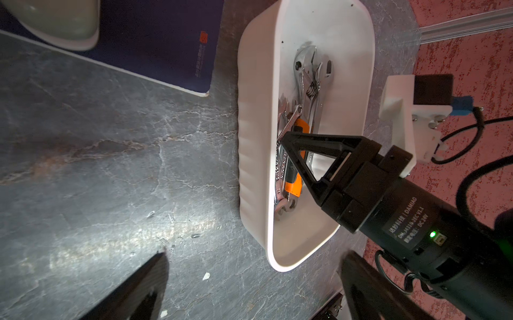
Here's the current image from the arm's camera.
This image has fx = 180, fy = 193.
Query: Could you tell me how far to the left or right the pale bowl at pixel 61,22 is from the fingers?
1. left 7.6 centimeters
2. right 7.6 centimeters
Result: 1. left 7.6 centimeters
Query: In the picture from the camera on the wrist, what's the up/down difference between the pale bowl at pixel 61,22 and the gripper's direction line?
1. up 10.1 centimeters
2. down 10.1 centimeters
Result: 1. up 10.1 centimeters
Query: Do you need to move left to be aligned with the dark blue book at pixel 155,41?
1. Yes
2. No
Result: 1. Yes
Query: how much left or right till im lined up with the white storage box at pixel 249,139
Result: Left 0.4 centimeters
